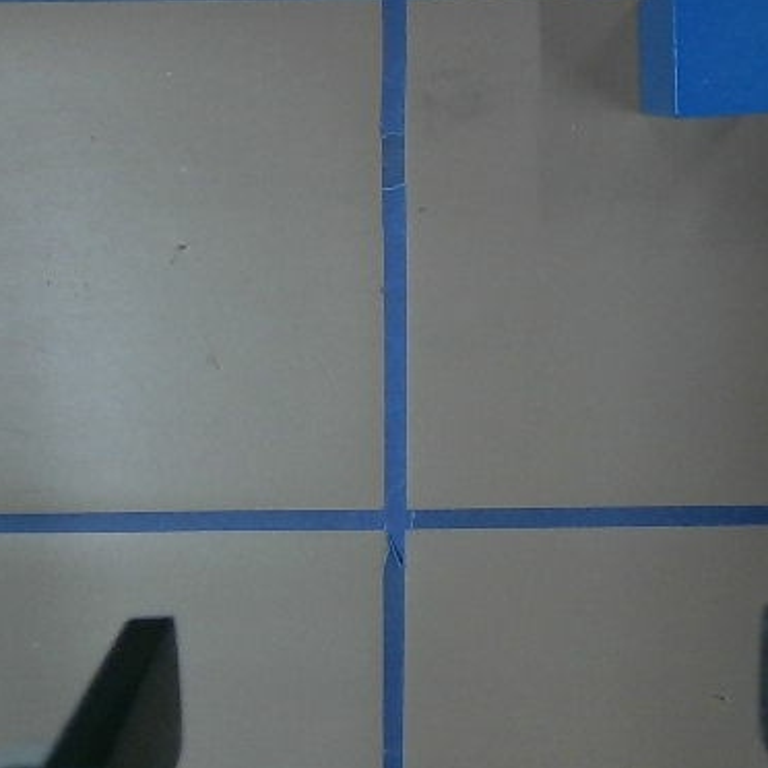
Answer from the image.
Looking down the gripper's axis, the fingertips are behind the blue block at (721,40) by 8 in.
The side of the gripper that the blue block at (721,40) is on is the right.
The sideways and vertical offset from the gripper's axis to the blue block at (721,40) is 4 in to the right and 5 in up.
